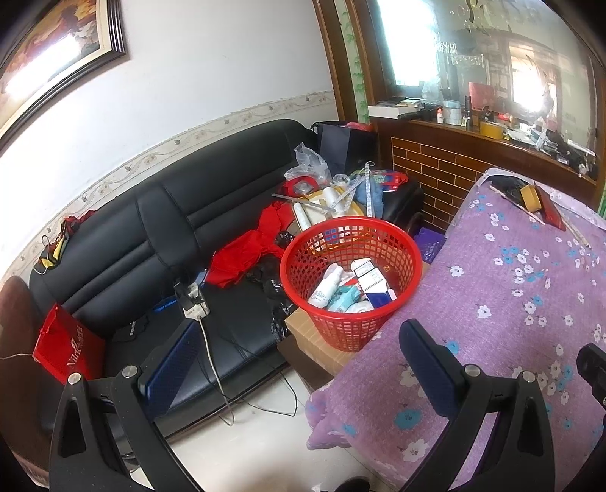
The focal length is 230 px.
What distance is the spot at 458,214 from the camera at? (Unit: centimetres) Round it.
63 cm
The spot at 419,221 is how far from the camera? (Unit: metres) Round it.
1.11 m
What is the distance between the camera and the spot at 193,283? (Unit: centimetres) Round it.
88 cm
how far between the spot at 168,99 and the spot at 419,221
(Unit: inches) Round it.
58 in
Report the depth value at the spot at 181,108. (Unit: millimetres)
939 mm
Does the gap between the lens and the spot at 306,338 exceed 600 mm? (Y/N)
N
